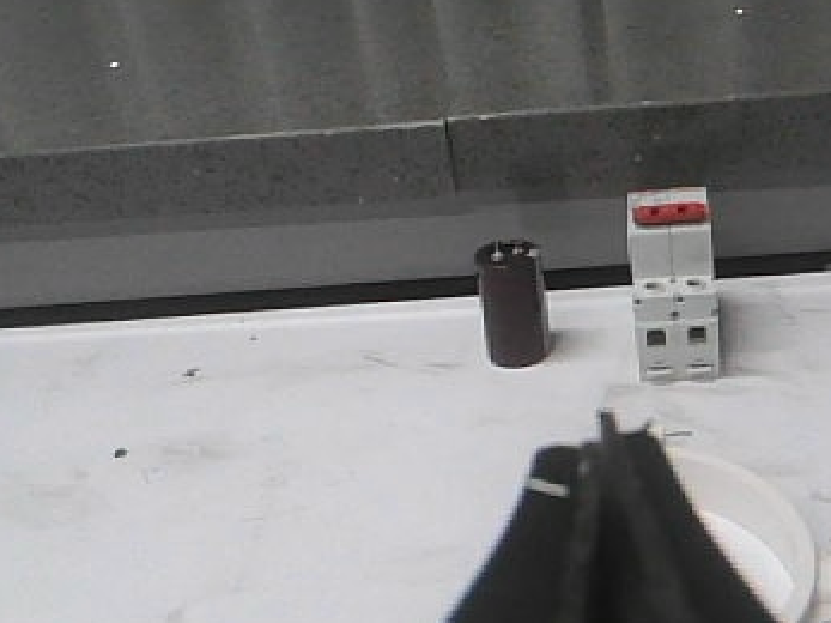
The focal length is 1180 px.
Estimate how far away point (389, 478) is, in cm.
46.7
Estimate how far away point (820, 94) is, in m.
0.548
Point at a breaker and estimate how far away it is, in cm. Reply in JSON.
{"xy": [674, 283], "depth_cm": 50.0}
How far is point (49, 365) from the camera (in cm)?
58.0
